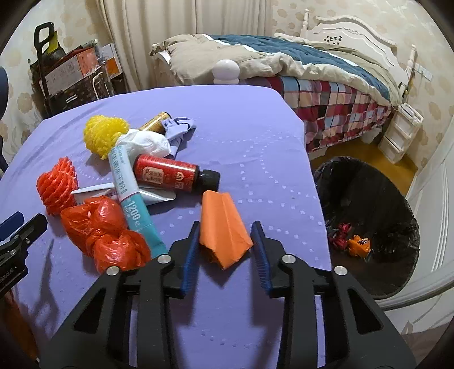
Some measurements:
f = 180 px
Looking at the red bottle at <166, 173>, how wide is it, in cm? 2 centimeters
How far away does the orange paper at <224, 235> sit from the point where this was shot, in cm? 11 centimeters
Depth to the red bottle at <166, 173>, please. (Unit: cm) 13 centimeters
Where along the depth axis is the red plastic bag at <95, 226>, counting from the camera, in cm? 9 centimeters
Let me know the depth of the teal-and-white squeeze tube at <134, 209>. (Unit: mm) 111 millimeters
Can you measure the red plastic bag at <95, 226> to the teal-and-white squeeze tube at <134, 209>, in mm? 32 millimeters
